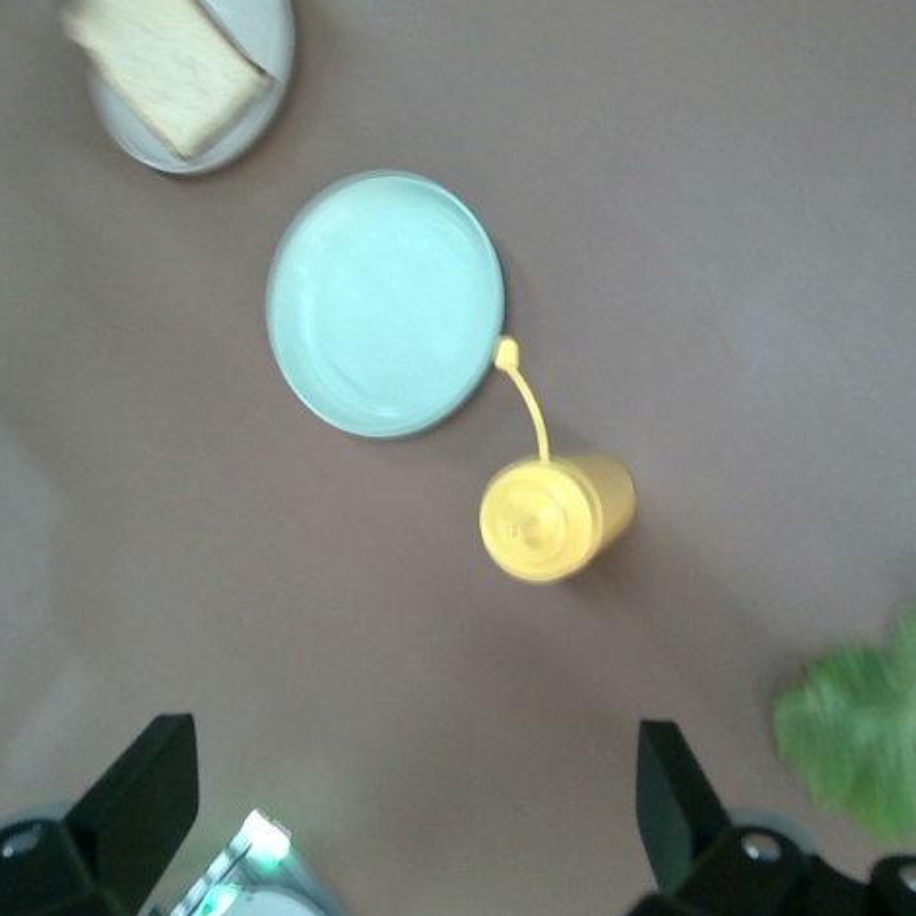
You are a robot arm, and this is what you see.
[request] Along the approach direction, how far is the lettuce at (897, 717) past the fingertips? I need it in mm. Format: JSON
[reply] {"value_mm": 285}
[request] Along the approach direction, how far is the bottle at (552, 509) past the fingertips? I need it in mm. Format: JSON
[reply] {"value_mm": 226}
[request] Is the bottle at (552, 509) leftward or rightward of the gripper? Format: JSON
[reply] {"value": "right"}
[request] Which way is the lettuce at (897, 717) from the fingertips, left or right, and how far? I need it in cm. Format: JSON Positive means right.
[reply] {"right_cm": 27.8}
